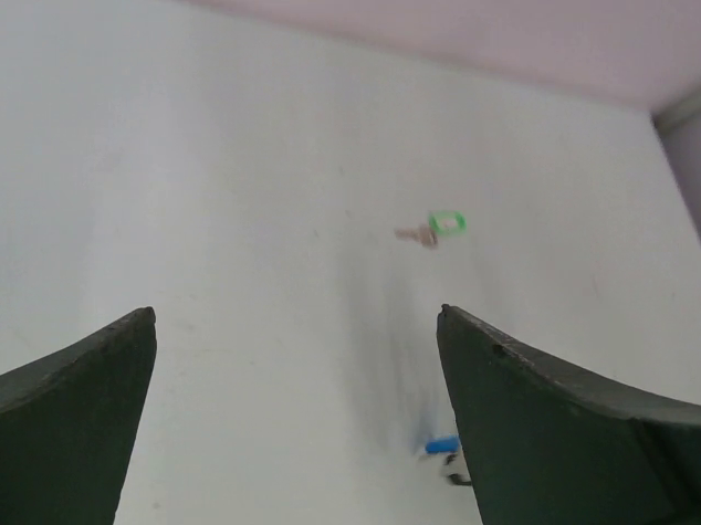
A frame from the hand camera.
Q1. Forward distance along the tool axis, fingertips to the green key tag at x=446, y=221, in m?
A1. About 0.30 m, forward only.

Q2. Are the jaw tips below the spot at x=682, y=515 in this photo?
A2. No.

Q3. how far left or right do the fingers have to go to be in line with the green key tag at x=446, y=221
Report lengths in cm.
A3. My estimate is 17 cm to the right.

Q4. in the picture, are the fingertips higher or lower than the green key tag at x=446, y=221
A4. In the picture, the fingertips appear lower than the green key tag at x=446, y=221.

